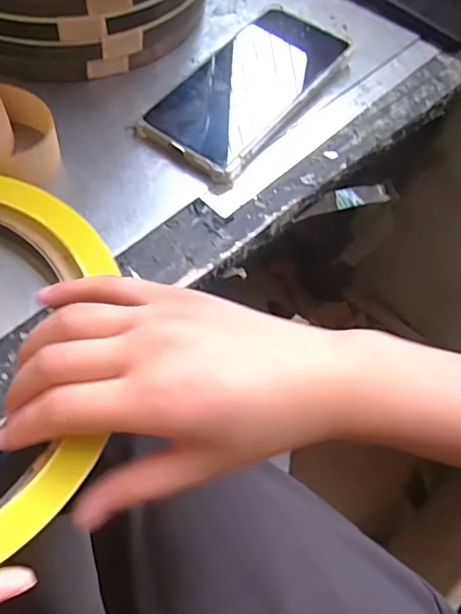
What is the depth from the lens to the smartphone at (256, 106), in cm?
37.7
